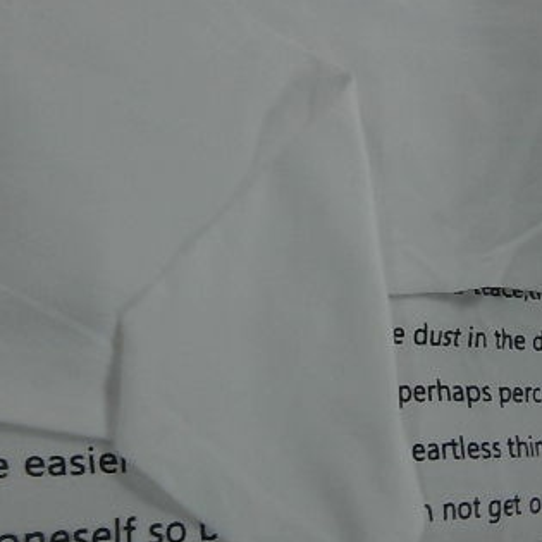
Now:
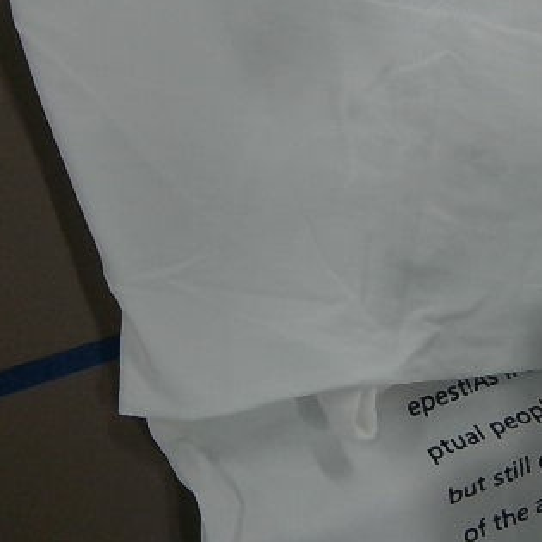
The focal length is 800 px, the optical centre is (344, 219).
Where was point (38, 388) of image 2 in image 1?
out of view
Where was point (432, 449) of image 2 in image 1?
out of view
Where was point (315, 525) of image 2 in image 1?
out of view
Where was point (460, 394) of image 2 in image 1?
out of view
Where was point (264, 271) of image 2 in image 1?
out of view
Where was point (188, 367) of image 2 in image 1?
out of view
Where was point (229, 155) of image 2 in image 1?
out of view
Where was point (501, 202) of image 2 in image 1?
out of view
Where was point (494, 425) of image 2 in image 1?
out of view
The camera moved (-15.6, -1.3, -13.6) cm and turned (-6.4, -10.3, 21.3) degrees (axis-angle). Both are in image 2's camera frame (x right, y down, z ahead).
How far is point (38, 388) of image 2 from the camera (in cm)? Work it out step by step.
Match in image 1: out of view, so can't triangulate
Depth ≈ 32.6 cm
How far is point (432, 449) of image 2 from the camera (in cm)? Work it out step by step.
Match in image 1: out of view, so can't triangulate
Depth ≈ 36.3 cm
